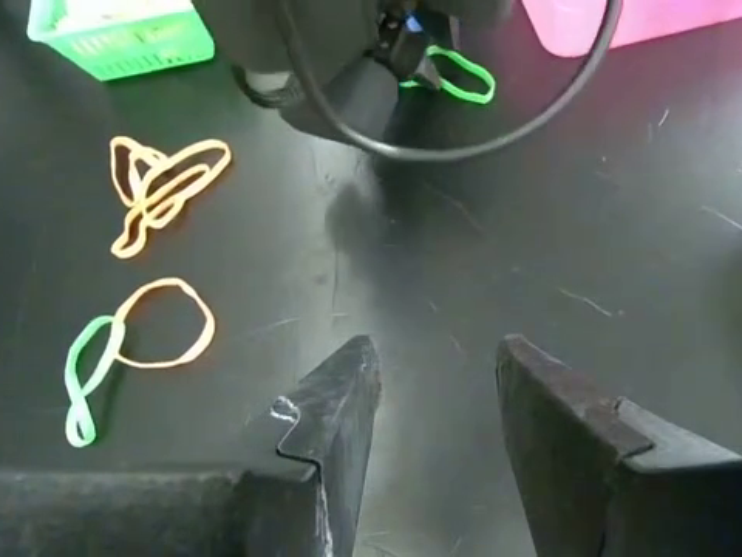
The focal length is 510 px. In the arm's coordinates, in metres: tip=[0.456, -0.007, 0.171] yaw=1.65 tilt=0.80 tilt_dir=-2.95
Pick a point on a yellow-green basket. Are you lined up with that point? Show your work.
Yellow-green basket: pixel (122, 48)
Spot straight below the gripper: (454, 446)
Gap right in the image ≈ -0.215 m
Gap up in the image ≈ 0.259 m
Image right, in the arm's axes = (cos(yaw), sin(yaw)) = (cos(1.65), sin(1.65)) = (-0.079, 0.997)
Image up, in the arm's axes = (-sin(yaw), cos(yaw)) = (-0.997, -0.079)
Move = gap right · image right + gap up · image up = -0.215 · (-0.079, 0.997) + 0.259 · (-0.997, -0.079) = (-0.241, -0.235) m
Target = tip + move = (0.456, -0.007) + (-0.241, -0.235) = (0.215, -0.242) m
Length of the move = √((-0.241)² + (-0.235)²) = 0.337 m
Lined up (within 0.02 m)? 0.337 ≥ 0.02, so no
